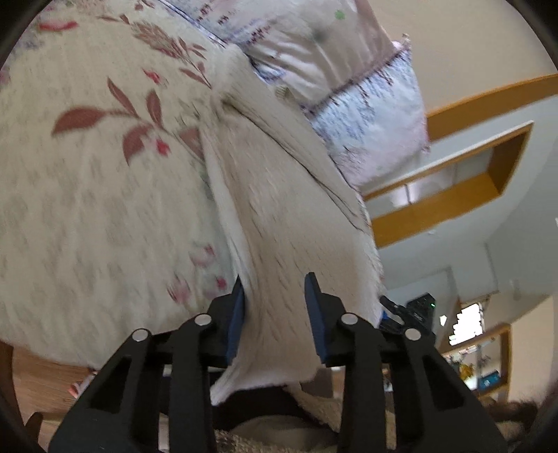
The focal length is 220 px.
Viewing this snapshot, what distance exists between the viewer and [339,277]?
27.4 cm

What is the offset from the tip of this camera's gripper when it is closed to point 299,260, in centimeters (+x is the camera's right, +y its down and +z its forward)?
(2.1, -0.4, 7.0)

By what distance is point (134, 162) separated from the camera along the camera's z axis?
9.2cm

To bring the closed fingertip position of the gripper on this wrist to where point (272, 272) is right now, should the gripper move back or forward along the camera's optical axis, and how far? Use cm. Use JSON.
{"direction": "forward", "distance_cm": 3.0}

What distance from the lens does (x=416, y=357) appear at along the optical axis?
53 mm

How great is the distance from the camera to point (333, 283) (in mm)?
248

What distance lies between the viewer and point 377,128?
20.31 inches

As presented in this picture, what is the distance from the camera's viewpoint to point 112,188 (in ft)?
0.258

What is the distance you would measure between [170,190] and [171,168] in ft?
0.053

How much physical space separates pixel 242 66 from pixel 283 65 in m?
0.101

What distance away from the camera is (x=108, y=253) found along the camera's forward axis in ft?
0.233

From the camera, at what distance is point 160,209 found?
0.324 ft

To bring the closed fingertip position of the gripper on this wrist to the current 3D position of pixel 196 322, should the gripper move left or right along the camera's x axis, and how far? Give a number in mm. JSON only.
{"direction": "left", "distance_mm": 32}

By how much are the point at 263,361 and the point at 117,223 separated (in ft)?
0.401

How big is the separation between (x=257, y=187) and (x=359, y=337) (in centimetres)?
14.7

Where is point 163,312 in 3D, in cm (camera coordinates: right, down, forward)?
(-5.6, 4.2, 8.7)

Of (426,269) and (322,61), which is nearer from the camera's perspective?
(322,61)

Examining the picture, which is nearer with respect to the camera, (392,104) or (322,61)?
(322,61)

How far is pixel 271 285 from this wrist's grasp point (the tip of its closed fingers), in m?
0.025

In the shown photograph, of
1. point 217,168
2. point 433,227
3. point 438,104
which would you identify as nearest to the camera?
point 217,168

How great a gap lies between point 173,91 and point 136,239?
0.125 metres

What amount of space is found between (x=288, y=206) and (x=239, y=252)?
11.2cm

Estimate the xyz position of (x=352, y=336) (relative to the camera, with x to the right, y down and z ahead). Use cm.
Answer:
(2.8, 4.1, 7.0)

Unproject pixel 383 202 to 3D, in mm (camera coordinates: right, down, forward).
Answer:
(888, -209, 1631)

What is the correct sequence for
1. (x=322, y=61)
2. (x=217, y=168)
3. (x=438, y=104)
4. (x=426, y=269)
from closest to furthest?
(x=217, y=168)
(x=322, y=61)
(x=438, y=104)
(x=426, y=269)

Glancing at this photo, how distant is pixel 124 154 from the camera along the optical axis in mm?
87

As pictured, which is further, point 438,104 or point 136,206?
point 438,104
